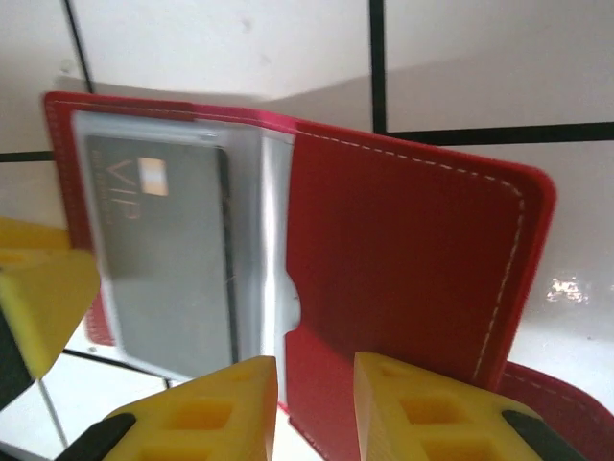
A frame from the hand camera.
the surface at 221,358 to the surface at 394,84 dist (centimeters) = 9.7
distance camera to the surface at 371,324 (centimeters) = 8.5
the surface at 420,294-to-surface at 221,358 depth gap (centimeters) = 4.8
estimated depth of the surface at 181,198 (centimeters) = 10.8
spatial distance the surface at 420,294 to the surface at 53,47 (centimeters) = 14.4
